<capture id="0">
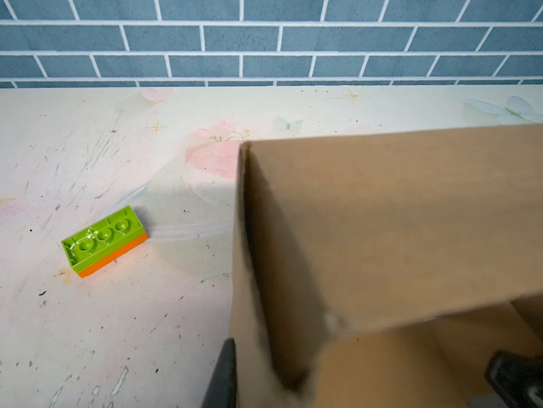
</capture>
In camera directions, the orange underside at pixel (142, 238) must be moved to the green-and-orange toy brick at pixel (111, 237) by 1 inch to the left, 0 inches up and 1 inch back.
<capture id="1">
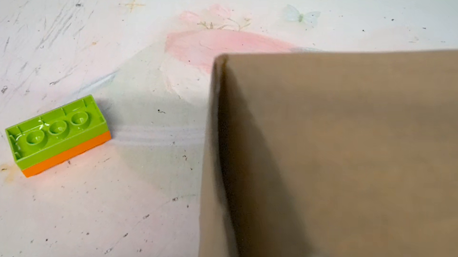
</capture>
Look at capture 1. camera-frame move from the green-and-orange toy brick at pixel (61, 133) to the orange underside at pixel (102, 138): 1 inch to the right, 0 inches down and 1 inch forward
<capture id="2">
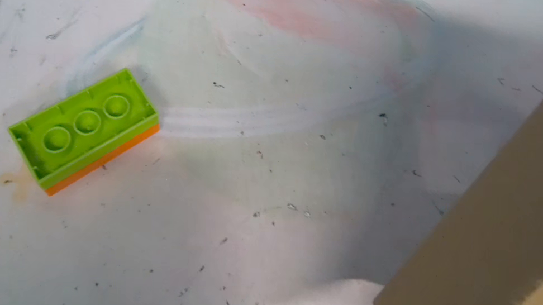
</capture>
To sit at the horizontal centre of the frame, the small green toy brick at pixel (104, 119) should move right.
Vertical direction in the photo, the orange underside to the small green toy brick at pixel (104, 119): up.
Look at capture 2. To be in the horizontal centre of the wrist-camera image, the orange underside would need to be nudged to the right.
